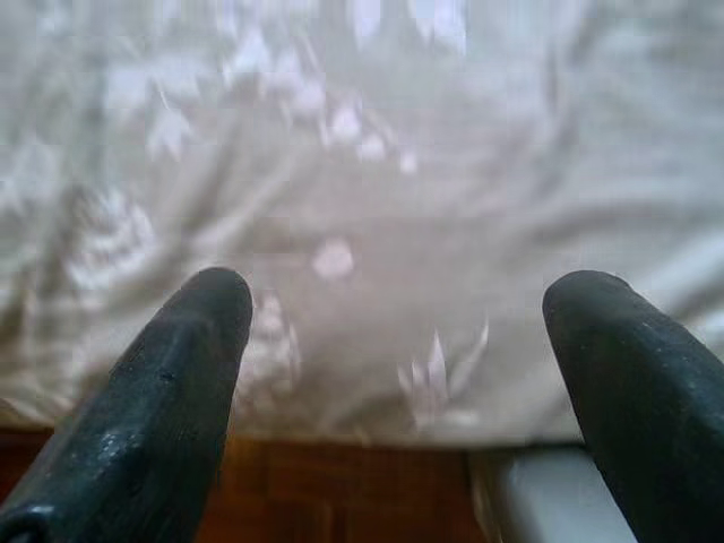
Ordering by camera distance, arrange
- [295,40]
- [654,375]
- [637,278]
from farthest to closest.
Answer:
1. [295,40]
2. [637,278]
3. [654,375]

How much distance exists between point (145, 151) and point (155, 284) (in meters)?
0.08

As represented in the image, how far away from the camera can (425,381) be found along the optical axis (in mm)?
252

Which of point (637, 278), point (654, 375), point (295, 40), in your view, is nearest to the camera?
point (654, 375)

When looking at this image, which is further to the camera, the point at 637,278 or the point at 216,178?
the point at 216,178

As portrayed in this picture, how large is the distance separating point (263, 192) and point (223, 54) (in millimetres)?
87

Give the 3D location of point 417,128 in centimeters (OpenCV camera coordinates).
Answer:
(2.9, -7.8, 24.7)

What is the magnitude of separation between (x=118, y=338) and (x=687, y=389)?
279mm

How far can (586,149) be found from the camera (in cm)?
23.3

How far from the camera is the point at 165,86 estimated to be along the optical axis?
0.27 meters

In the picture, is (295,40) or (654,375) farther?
(295,40)

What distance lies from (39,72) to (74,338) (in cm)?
16.7

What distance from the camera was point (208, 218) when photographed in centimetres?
26.1

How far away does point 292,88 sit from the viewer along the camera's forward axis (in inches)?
10.18

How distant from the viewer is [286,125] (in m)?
0.26

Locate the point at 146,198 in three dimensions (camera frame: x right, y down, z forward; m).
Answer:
(-0.127, -0.043, 0.266)

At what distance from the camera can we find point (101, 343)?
26.8 cm

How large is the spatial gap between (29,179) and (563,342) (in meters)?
0.32

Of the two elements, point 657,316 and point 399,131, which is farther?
point 399,131

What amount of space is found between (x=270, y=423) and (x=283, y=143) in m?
0.17

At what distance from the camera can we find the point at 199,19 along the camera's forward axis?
0.27 meters

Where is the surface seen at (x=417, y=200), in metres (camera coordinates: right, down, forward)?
(0.029, -0.038, 0.245)

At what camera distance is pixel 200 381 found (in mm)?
70
